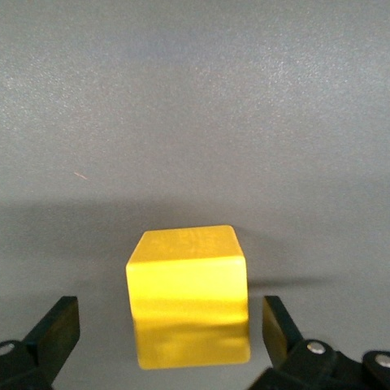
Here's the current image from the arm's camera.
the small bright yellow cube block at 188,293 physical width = 5 cm
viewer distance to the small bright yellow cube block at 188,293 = 12 cm
